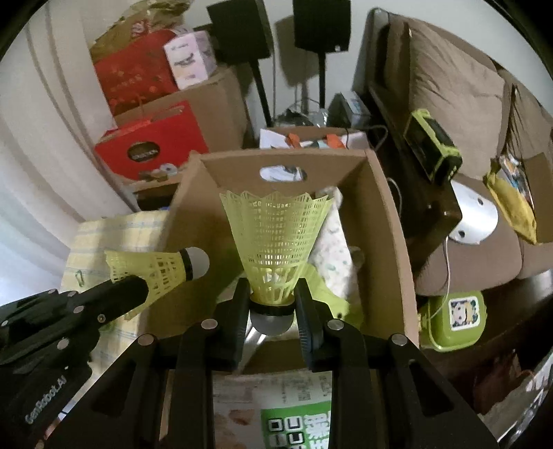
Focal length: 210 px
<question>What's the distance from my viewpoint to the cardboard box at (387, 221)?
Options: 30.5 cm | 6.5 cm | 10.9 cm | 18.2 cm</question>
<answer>18.2 cm</answer>
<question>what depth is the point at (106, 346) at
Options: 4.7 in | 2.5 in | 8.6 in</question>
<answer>8.6 in</answer>
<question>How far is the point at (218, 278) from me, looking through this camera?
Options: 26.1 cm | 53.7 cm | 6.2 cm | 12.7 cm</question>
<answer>26.1 cm</answer>
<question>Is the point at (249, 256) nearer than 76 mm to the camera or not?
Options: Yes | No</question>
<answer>No</answer>
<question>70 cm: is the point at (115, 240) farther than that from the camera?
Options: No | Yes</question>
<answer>No</answer>
